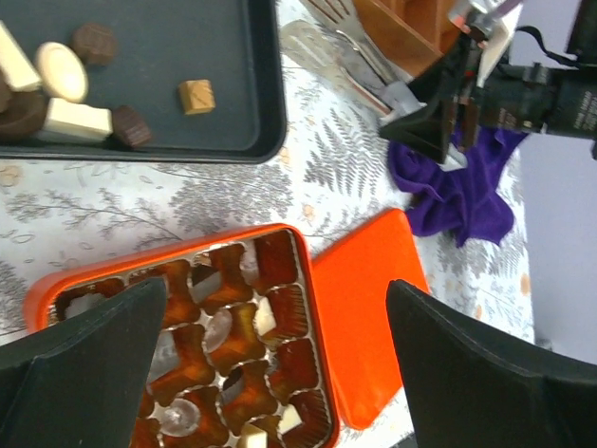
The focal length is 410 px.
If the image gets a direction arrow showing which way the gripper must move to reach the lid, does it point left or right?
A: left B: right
B
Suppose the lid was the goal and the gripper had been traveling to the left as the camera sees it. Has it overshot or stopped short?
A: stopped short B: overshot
B
